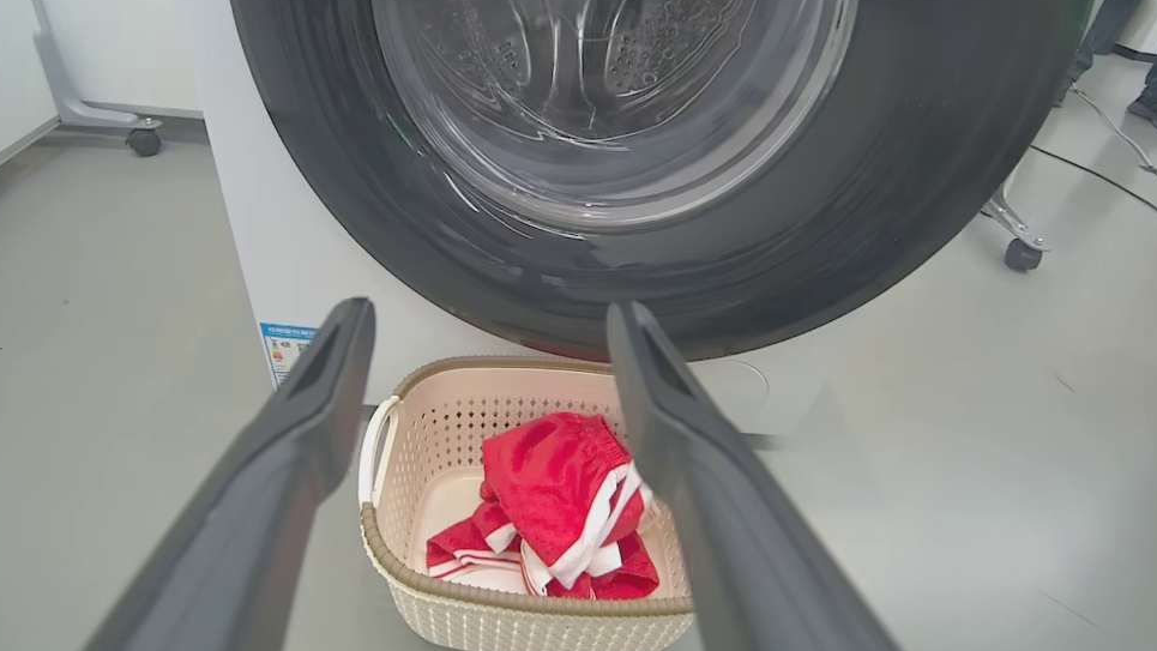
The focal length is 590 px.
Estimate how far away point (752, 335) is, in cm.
40.3
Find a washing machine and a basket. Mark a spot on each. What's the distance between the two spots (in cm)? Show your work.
Washing machine: at (631, 47), depth ≈ 44.2 cm
Basket: at (466, 397), depth ≈ 56.6 cm
Difference in the image plane ≈ 32.2 cm
Depth difference = 56.6 - 44.2 = 12.4 cm
Total distance = sqrt(difference in the image plane^2 + depth difference^2) = sqrt(32.2^2 + 12.4^2) = 34.5 cm
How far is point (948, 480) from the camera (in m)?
0.65
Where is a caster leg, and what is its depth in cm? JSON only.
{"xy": [142, 139], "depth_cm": 118.5}
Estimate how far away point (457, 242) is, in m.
0.47
